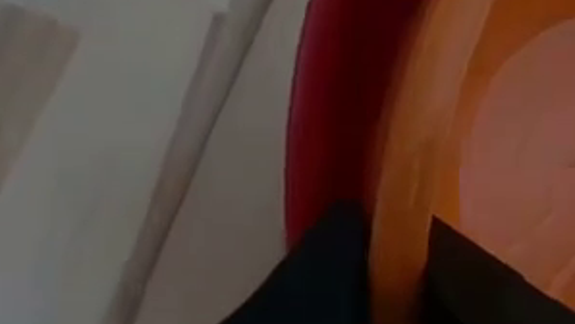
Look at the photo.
**Question:** How far into the scene is pixel (213,201), counting from the camera?
A. 370 mm
B. 217 mm
**Answer:** B

**Question:** Is pixel (485,189) further away from the camera than pixel (211,301)?
A. No
B. Yes
**Answer:** A

**Question:** What's the camera depth reading for pixel (122,93)?
A. 58 mm
B. 224 mm
C. 142 mm
D. 91 mm
**Answer:** B

**Question:** What's the distance to pixel (62,139) from the camera position?
A. 433 mm
B. 890 mm
C. 211 mm
D. 1829 mm
**Answer:** C

